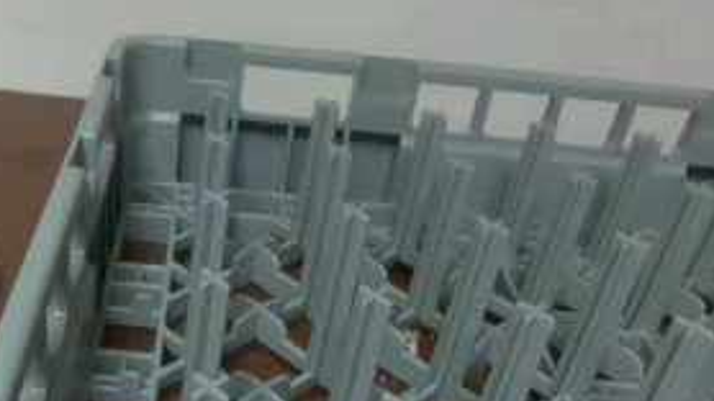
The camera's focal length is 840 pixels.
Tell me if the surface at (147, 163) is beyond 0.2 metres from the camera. yes
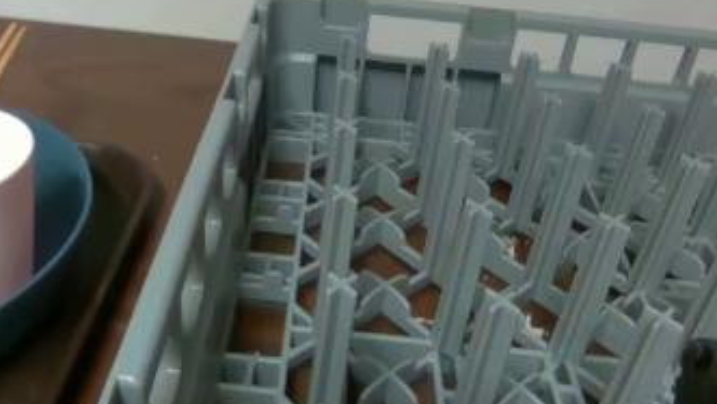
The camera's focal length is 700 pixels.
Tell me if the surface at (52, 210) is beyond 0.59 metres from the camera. no
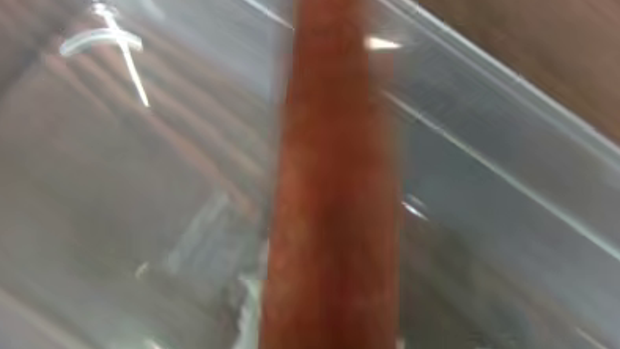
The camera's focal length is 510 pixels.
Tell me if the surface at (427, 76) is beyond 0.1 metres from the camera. yes
